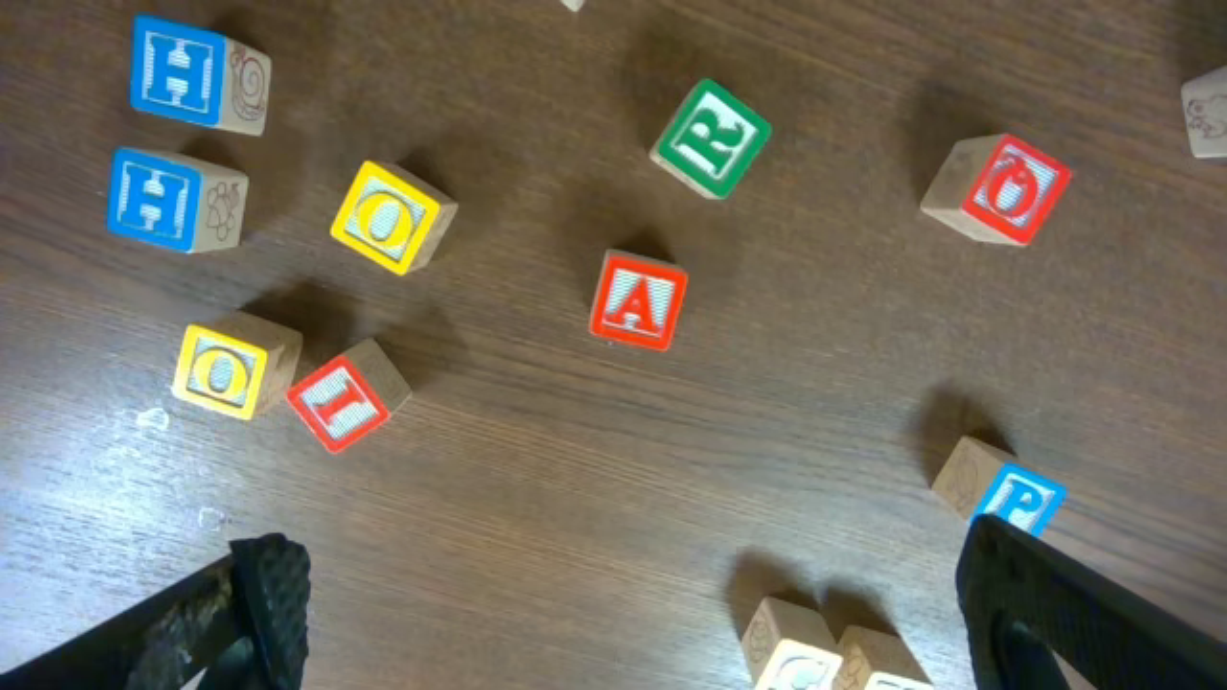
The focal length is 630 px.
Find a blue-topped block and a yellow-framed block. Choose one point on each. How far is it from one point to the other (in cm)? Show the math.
Blue-topped block: pixel (177, 204), depth ≈ 21.6 cm
Yellow-framed block: pixel (393, 217), depth ≈ 21.9 cm
Difference in the image plane ≈ 7.6 cm
Depth difference = 21.9 - 21.6 = 0.3 cm
Total distance = √(difference in the image plane² + depth difference²) = √(7.6² + 0.3²) = 7.6 cm
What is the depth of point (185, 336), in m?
0.246
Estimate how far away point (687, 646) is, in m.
0.296
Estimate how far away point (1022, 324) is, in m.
0.263
